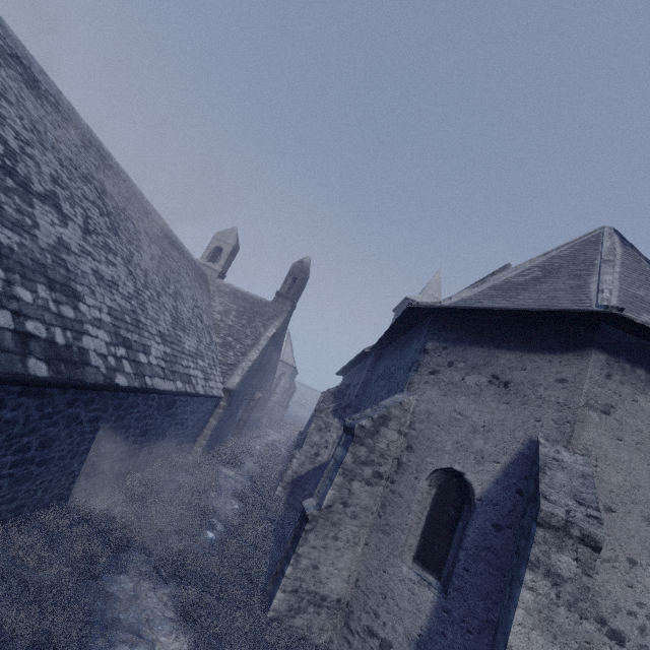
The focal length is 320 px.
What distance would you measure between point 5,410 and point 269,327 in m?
15.1

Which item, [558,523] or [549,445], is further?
[549,445]

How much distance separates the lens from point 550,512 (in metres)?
4.19

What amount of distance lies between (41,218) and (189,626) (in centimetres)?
747

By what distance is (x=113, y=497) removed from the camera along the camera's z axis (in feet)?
24.7

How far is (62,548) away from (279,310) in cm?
1642

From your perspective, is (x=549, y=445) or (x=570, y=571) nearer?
(x=570, y=571)

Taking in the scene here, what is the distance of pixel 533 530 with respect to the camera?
4.32 metres

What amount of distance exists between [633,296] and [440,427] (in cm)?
454

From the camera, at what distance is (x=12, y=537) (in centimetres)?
506

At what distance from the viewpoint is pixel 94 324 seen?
6.35m

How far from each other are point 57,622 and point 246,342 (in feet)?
45.7

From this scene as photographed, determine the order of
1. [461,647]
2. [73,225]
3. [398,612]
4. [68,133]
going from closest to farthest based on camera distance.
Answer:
[461,647] → [398,612] → [73,225] → [68,133]

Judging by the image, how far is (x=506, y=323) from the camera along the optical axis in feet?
22.4

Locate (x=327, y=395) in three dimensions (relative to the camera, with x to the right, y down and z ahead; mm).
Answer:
(138, 3848, 17719)

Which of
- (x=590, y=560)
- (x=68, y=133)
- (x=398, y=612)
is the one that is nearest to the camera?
(x=590, y=560)

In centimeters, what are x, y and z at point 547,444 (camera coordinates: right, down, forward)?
(360, 193, 525)

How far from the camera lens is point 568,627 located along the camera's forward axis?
376 cm

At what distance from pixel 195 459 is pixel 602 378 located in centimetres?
1258

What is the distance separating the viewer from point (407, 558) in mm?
6098

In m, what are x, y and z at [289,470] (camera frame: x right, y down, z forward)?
(-1.38, 5.74, 12.79)

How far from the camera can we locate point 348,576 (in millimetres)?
6438

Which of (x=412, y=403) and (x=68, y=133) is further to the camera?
(x=68, y=133)
